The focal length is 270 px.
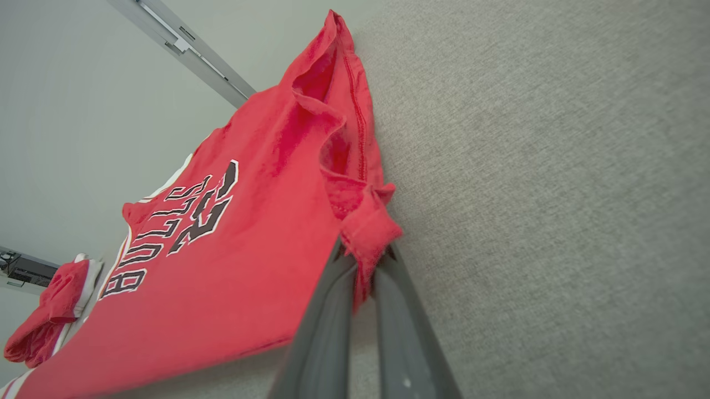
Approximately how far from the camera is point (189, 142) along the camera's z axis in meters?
0.77

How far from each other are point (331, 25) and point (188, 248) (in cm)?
23.5

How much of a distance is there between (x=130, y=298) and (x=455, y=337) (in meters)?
0.24

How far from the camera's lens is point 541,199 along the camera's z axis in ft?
0.37

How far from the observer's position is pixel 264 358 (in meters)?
0.15

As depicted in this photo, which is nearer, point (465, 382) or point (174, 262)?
point (465, 382)

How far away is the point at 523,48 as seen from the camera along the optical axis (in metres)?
0.16

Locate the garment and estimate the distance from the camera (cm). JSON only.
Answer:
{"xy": [221, 266], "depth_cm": 17.7}

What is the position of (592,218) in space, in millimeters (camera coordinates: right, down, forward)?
(88, 7, 99)

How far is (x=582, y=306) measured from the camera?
0.09 metres

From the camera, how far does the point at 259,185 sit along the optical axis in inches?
8.12

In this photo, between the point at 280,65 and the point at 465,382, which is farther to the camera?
the point at 280,65

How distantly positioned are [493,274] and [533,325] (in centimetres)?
2.1

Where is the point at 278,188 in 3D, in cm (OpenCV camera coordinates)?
(-5.5, -0.8, 19.9)

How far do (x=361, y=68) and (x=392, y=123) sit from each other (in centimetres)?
7.9

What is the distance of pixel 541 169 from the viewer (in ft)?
0.39

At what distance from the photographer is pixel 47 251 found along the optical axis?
0.93m

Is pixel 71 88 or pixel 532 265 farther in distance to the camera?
pixel 71 88
